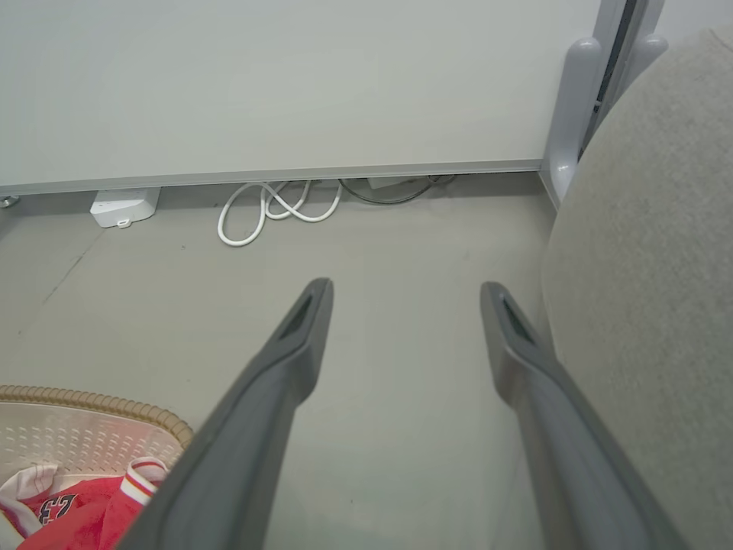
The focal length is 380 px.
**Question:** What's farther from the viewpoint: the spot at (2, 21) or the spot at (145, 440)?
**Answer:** The spot at (2, 21).

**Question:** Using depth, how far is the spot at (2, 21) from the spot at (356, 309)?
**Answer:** About 0.543 m.

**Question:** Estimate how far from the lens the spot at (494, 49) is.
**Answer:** About 0.423 m.

